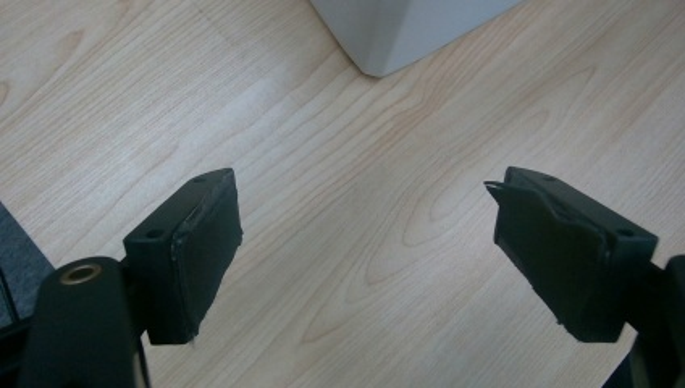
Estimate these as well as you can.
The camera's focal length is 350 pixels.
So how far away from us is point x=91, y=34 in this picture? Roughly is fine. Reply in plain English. Maybe 213 mm.
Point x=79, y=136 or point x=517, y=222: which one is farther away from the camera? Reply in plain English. It would be point x=79, y=136.
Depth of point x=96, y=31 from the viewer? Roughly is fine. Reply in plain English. 214 mm, roughly.
